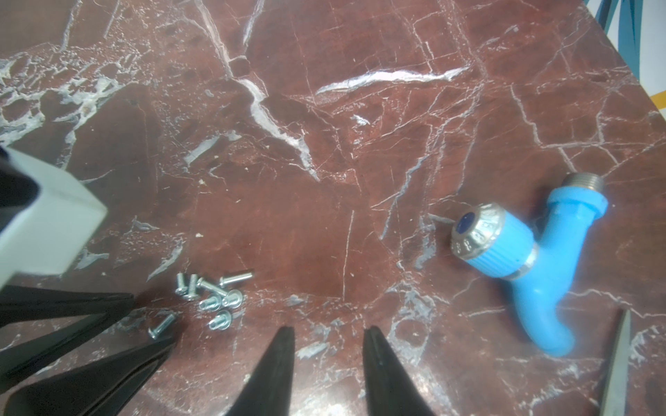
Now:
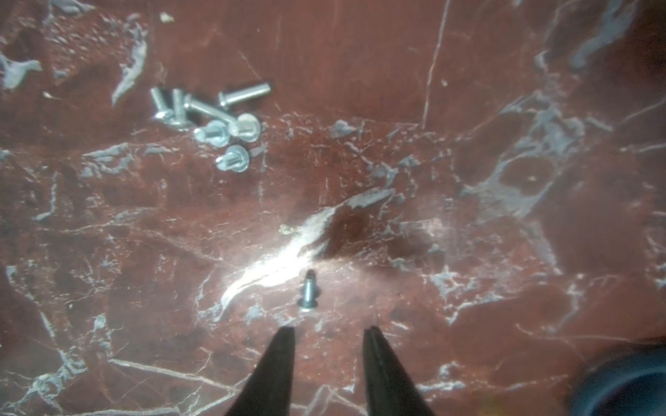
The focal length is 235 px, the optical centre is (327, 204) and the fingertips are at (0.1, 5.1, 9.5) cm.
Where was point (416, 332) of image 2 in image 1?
out of view
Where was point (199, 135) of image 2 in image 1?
[201, 304]
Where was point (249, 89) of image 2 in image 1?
[239, 275]
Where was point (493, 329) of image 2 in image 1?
out of view
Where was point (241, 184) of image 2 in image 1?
[221, 338]
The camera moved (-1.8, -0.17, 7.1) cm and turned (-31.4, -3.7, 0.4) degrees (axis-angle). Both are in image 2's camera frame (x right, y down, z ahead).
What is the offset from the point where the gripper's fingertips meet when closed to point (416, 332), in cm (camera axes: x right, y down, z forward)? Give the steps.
In image 1: out of view, so can't triangulate
Estimated depth ≈ 13.2 cm
Right of the camera ≈ 5.0 cm
Down from the camera ≈ 6.7 cm
Offset = (right, down, depth) − fingertips = (5.0, 6.7, 13.2) − (0.1, 5.1, 9.5) = (4.9, 1.6, 3.7) cm
Would closing now pinch that exact spot? no
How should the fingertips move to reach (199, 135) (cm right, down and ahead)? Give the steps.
In image 1: (201, 304)
Lens distortion: small, but non-square pixels can throw off triangulation
Estimated depth ≈ 9.7 cm
Right of the camera ≈ -5.3 cm
Down from the camera ≈ -2.7 cm
Offset = (right, down, depth) − fingertips = (-5.3, -2.7, 9.7) − (0.1, 5.1, 9.5) = (-5.4, -7.8, 0.2) cm
Would closing now pinch that exact spot? no
